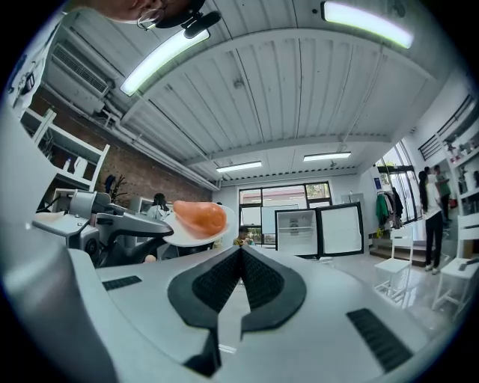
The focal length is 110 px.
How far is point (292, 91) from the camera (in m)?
1.280
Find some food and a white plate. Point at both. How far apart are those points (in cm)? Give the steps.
Food: pixel (205, 218), depth ≈ 14.4 cm
White plate: pixel (183, 237), depth ≈ 15.2 cm
Gap in the image plane ≈ 5.1 cm
Depth gap = 15.2 − 14.4 = 0.8 cm
Total distance = √(gap in the image plane² + depth gap²) = √(5.1² + 0.8²) = 5.2 cm
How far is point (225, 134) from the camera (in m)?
2.207
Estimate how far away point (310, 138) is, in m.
2.115
